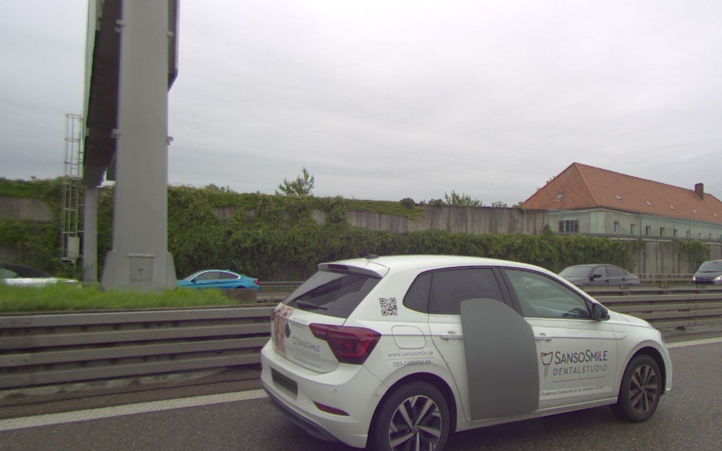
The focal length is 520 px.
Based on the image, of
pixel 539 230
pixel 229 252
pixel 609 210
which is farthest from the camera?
pixel 609 210

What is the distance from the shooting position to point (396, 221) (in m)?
39.0

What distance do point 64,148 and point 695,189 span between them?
75.2 meters

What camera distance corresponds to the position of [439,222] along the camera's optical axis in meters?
39.8

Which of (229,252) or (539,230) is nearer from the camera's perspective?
(229,252)

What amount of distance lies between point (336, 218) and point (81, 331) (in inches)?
1351

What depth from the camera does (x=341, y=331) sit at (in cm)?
321

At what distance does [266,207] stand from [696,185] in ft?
208

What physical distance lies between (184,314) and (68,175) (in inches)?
1252

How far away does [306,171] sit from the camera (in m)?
40.8

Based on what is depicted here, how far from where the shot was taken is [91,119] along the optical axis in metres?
17.3

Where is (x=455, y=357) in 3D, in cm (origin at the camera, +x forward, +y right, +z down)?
(358, 67, 90)

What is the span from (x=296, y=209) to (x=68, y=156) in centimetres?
1413

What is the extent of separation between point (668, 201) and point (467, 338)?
6778 cm

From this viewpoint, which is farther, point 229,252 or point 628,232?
point 628,232

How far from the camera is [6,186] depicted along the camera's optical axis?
30.6 m

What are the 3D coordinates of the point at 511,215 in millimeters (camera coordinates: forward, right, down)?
(41655, 12233, -729)

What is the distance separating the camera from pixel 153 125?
764 centimetres

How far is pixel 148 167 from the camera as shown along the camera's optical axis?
7628 mm

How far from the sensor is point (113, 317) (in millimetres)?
2732

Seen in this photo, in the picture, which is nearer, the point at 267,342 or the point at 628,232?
the point at 267,342

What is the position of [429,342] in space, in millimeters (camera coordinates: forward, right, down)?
(3508, 471, 779)

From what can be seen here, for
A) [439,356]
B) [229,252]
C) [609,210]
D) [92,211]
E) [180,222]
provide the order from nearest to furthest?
[229,252]
[439,356]
[92,211]
[180,222]
[609,210]
